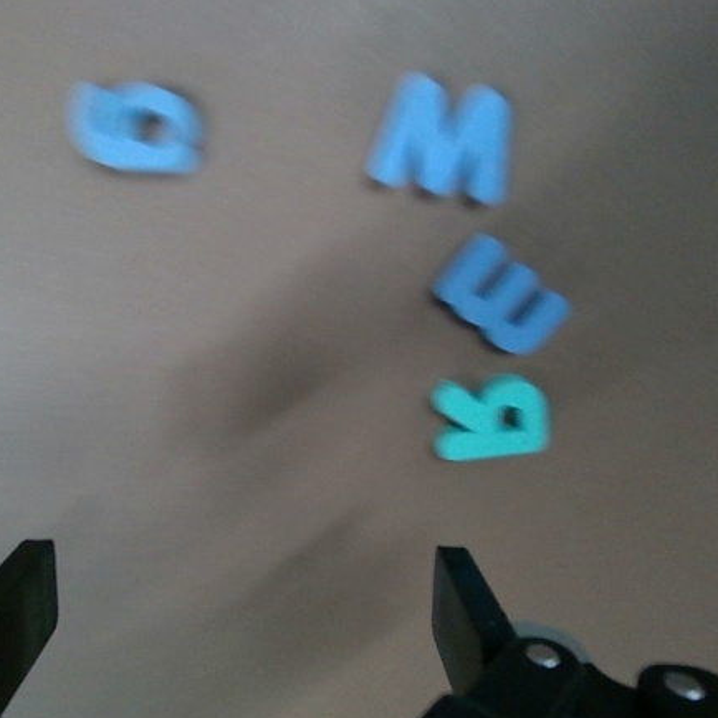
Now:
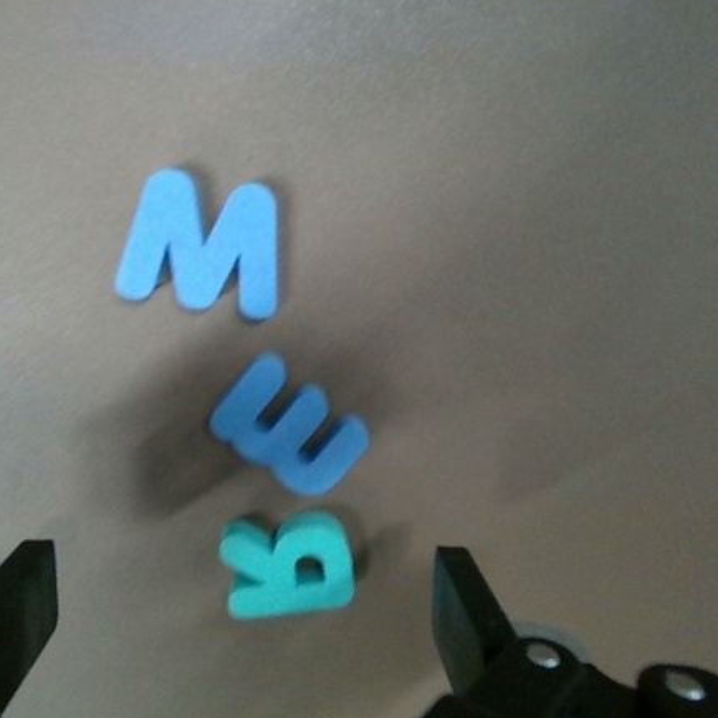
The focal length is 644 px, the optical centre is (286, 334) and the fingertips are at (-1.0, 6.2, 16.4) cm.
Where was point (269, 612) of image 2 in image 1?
[476, 455]
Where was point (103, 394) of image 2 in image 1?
[348, 262]
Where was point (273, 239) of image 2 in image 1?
[502, 138]
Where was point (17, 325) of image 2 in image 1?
[284, 204]
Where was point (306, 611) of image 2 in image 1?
[509, 455]
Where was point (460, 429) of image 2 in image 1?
[639, 307]
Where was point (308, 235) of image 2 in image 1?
[531, 138]
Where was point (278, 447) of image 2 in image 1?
[491, 313]
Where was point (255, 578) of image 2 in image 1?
[464, 425]
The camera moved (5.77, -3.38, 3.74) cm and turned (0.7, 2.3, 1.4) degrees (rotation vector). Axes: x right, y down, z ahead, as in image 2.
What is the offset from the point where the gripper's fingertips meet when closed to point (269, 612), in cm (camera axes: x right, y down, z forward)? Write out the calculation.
In image 1: (476, 455)
Lens distortion: small
Without the rotation = (476, 455) rotated by (-0.7, -2.3, -1.4) degrees = (452, 457)
Parallax in x = 452 - 269 = 183 px
Pixels from centre = 452 - 286 = 166 px
Depth = (focal length * move right - pixels from centre * move ahead) / parallax = (644 * 5.77 - 166 * 3.74) / 183 = (3715.88 - 620.84) / 183 = 3095.04 / 183 = 16.9 cm
Right of the camera = (x - centre x) * depth / focal length = (269 - 286) * 16.9 / 644 = -0.4 cm
Down from the camera = (y - centre y) * depth / focal length = (612 - 334) * 16.9 / 644 = 7.3 cm
From the fingertips = (right, down, depth) - fingertips = (-0.4, 7.3, 16.9) - (-1.0, 6.2, 16.4) = (0.6, 1.1, 0.5) cm
Between the fingers? maybe
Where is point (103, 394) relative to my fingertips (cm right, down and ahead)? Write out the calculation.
In image 1: (348, 262)
Lens distortion: small
Without the rotation = (348, 262) rotated by (-0.7, -2.3, -1.4) degrees = (320, 269)
Parallax in x = 320 - 103 = 217 px
Pixels from centre = 320 - 286 = 34 px
Depth = (focal length * move right - pixels from centre * move ahead) / parallax = (644 * 5.77 - 34 * 3.74) / 217 = (3715.88 - 127.16) / 217 = 3588.72 / 217 = 16.5 cm
Right of the camera = (x - centre x) * depth / focal length = (103 - 286) * 16.5 / 644 = -4.7 cm
Down from the camera = (y - centre y) * depth / focal length = (394 - 334) * 16.5 / 644 = 1.5 cm
From the fingertips = (right, down, depth) - fingertips = (-4.7, 1.5, 16.5) - (-1.0, 6.2, 16.4) = (-3.7, -4.7, 0.1) cm
Between the fingers? no
